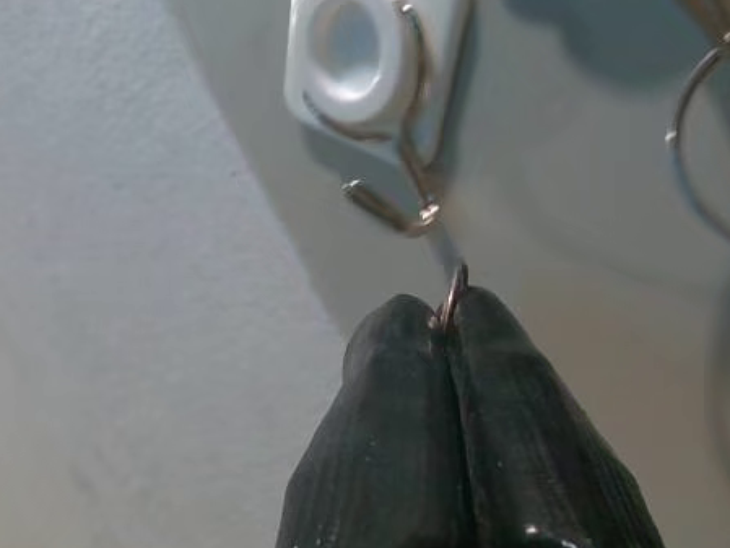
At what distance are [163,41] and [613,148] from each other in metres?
0.124

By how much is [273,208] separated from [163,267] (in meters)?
0.065

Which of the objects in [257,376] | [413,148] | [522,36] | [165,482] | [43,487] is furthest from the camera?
[43,487]

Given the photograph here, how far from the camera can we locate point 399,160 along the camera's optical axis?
0.130 m

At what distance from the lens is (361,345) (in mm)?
84

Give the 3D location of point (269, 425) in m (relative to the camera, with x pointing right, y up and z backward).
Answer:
(-0.029, -0.046, -0.201)

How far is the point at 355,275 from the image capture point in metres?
0.151

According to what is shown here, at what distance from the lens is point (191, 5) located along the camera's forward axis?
0.531 feet

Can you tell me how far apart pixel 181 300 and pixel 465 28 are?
135 millimetres

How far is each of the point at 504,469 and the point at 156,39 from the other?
156mm

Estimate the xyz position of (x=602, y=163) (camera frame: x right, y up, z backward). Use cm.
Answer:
(3.7, 1.7, -10.3)

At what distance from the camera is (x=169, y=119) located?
0.609 ft

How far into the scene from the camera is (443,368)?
7.8 centimetres

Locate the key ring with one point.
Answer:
[452,291]

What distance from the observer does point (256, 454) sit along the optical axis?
0.695 ft

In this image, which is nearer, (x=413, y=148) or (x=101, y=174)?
(x=413, y=148)

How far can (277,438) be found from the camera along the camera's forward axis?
20.0 cm

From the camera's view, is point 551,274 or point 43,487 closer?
point 551,274
